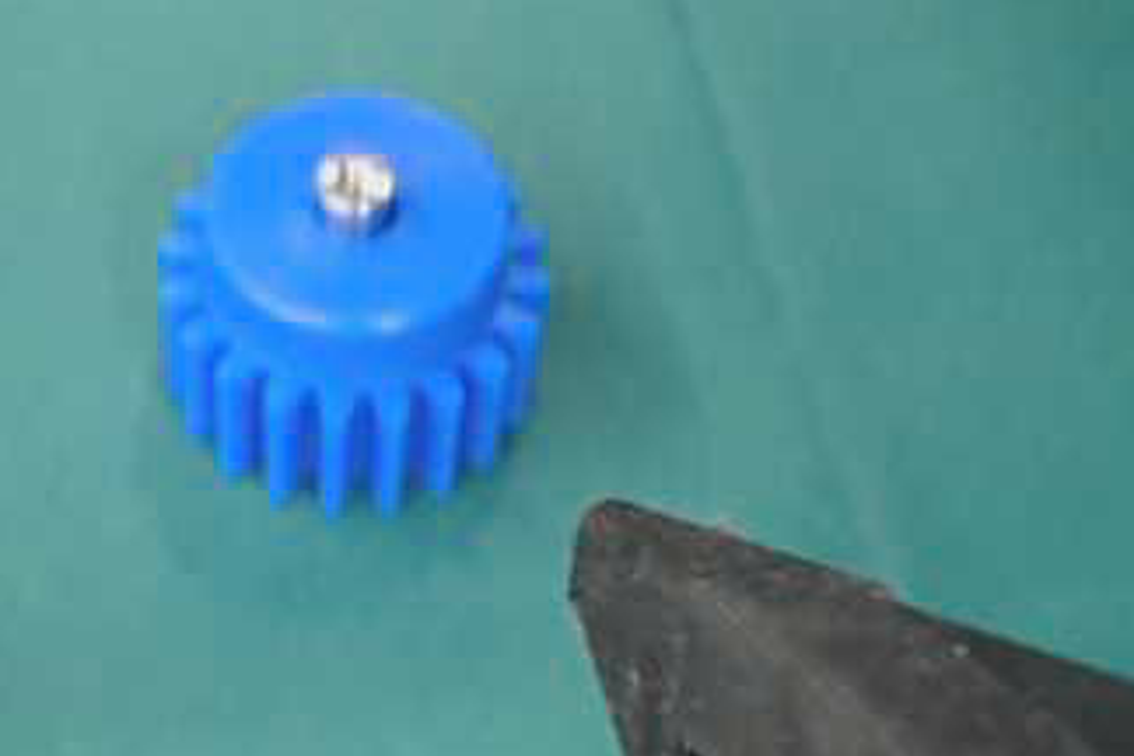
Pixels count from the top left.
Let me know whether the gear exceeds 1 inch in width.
Yes.
